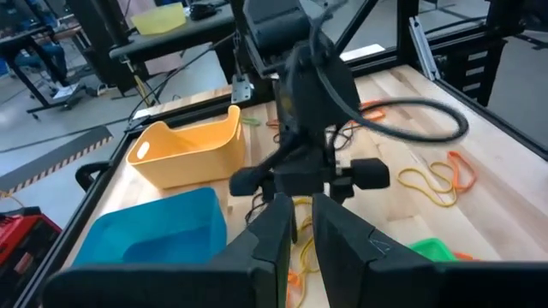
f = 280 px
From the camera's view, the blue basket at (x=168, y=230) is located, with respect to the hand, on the left.
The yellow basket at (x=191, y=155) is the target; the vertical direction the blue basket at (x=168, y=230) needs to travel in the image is up.
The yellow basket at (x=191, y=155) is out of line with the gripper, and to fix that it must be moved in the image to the right.
